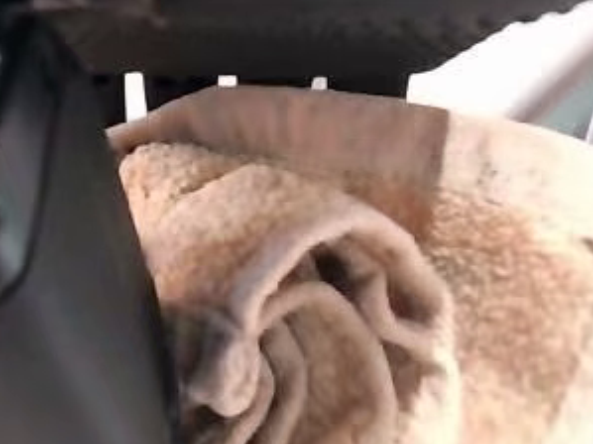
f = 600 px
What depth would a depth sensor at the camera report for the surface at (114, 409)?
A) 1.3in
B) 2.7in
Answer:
B)
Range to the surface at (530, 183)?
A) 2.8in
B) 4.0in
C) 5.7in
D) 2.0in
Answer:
B)
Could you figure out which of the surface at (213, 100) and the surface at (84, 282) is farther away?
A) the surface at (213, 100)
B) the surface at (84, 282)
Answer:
A)
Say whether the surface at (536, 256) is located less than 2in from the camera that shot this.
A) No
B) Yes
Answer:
A)
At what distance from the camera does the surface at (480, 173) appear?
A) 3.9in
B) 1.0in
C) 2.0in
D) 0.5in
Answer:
A)
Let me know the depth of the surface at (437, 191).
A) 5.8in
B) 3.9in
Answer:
B)
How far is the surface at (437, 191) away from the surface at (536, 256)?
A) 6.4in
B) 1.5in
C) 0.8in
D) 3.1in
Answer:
C)
